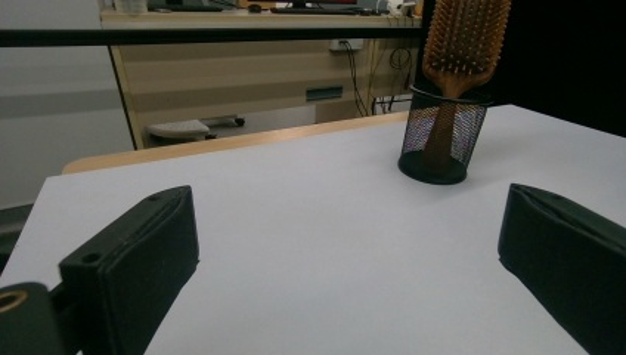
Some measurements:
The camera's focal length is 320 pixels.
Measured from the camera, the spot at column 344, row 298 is 224 millimeters away.
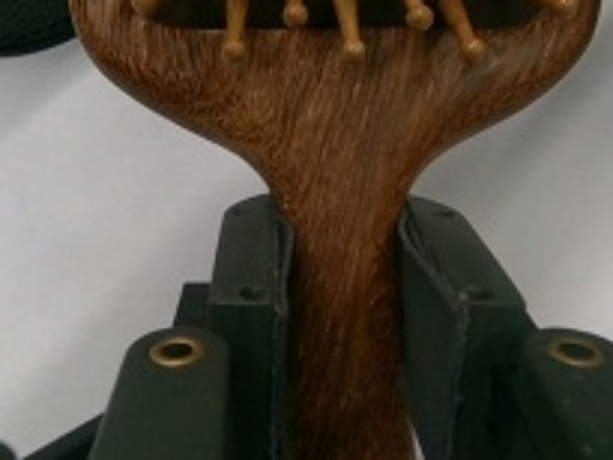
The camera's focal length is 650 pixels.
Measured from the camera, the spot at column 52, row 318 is 175 millimeters away.
